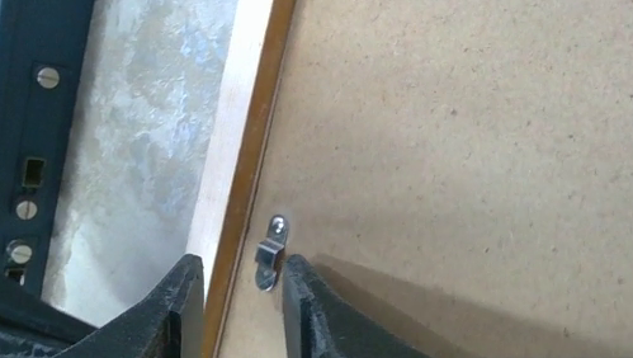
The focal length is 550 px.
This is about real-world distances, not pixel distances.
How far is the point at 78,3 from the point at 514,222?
0.750ft

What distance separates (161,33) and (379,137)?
126mm

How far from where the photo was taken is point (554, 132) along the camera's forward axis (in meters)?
0.11

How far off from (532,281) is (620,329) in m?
0.02

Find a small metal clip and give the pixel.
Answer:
[272,250]

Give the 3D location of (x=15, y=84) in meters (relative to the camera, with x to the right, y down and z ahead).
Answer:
(-0.142, -0.045, 0.247)

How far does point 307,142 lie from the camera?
15.3cm

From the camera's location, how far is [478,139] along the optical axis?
0.12m

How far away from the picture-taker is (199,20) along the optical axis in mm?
206

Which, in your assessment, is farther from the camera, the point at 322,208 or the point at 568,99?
the point at 322,208

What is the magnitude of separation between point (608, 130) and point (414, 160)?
0.04 meters

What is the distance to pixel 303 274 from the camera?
124 millimetres

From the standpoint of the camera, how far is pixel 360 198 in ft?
0.46

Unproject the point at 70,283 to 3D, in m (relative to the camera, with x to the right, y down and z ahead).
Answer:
(-0.127, 0.054, 0.269)

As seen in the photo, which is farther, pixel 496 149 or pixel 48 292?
pixel 48 292

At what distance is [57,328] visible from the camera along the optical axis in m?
0.16

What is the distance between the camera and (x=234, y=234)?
167mm

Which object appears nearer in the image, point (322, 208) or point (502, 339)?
point (502, 339)
